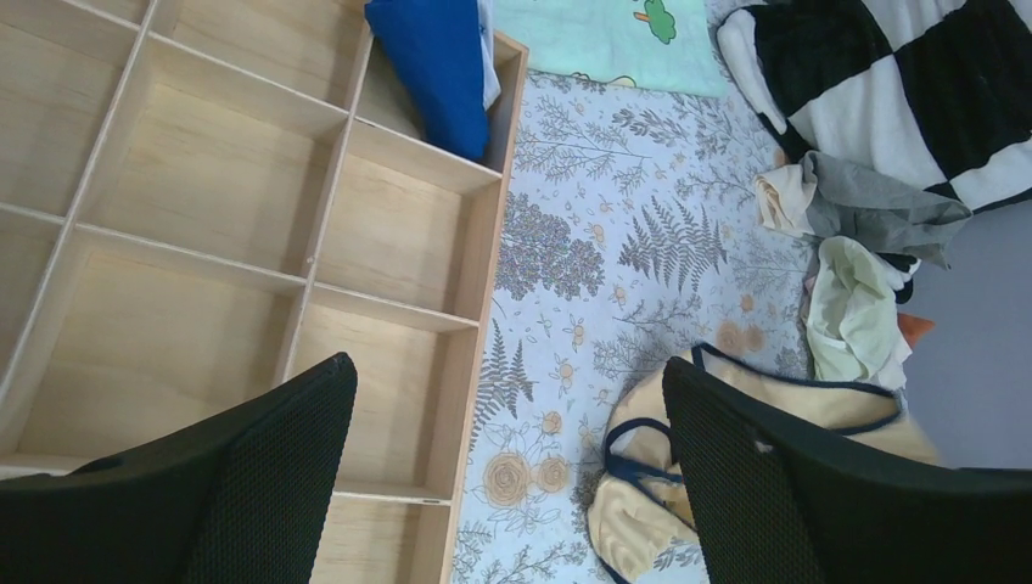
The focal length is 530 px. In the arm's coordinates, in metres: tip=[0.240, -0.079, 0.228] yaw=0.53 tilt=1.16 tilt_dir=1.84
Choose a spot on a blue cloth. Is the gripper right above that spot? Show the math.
Blue cloth: pixel (424, 29)
Where the gripper would land: (340, 389)
Error right in the image ≈ 0.017 m
Error up in the image ≈ 0.216 m
Image right, in the arm's axes = (cos(yaw), sin(yaw)) = (cos(0.53), sin(0.53)) = (0.863, 0.506)
Image up, in the arm's axes = (-sin(yaw), cos(yaw)) = (-0.506, 0.863)
Move = error right * image right + error up * image up = 0.017 * (0.863, 0.506) + 0.216 * (-0.506, 0.863) = (-0.095, 0.195) m
New position = tip + move = (0.240, -0.079) + (-0.095, 0.195) = (0.145, 0.116) m
Length of the move = sqrt((-0.095)^2 + 0.195^2) = 0.217 m
Lined up (within 0.02 m)? 0.217 >= 0.02, so no
